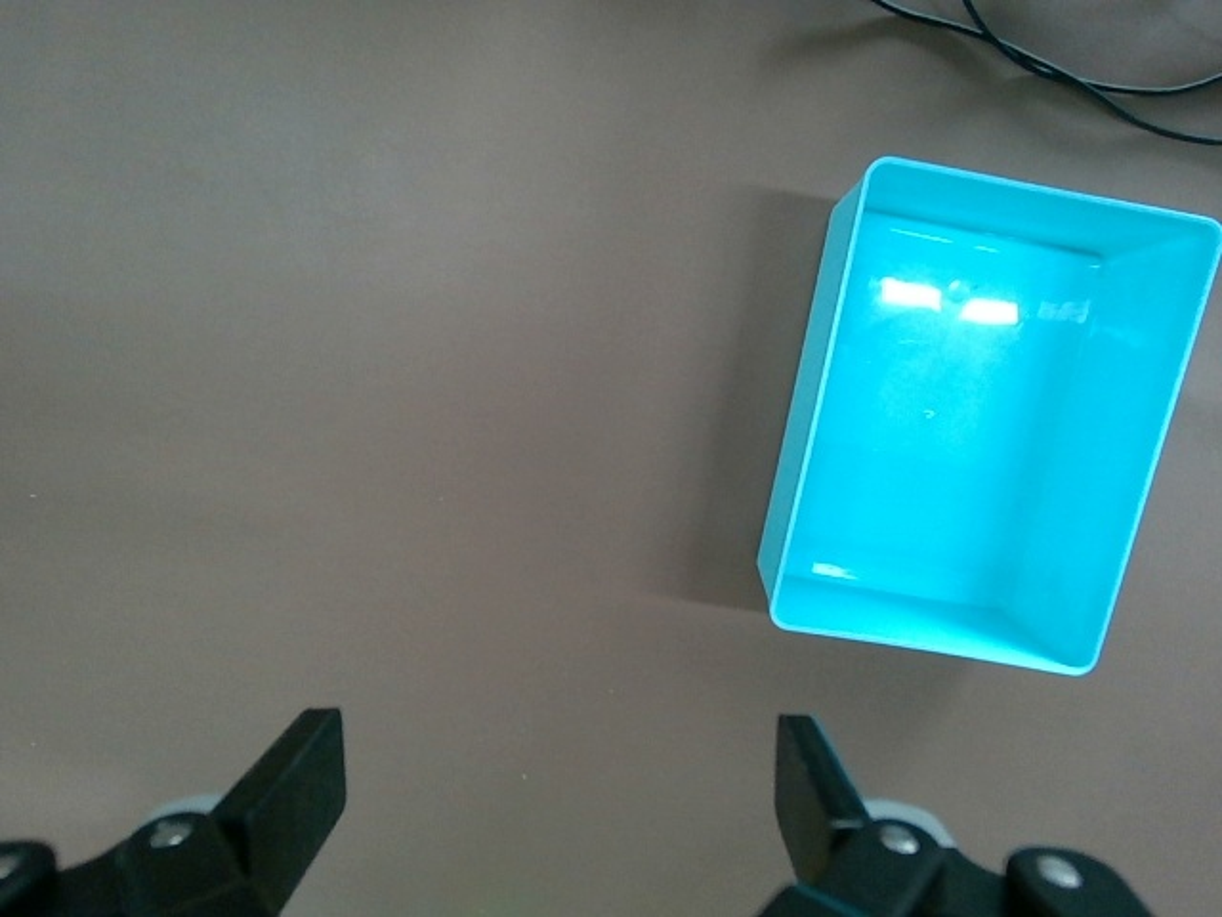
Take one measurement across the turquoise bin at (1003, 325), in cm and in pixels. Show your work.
True size: about 31.9 cm
Opposite edges: (936, 649), (1035, 186)
Apparent size = sqrt((1035 - 936)^2 + (649 - 186)^2) = 473 px
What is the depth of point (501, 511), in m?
0.605
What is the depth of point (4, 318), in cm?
57.6
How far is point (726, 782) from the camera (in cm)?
64.7
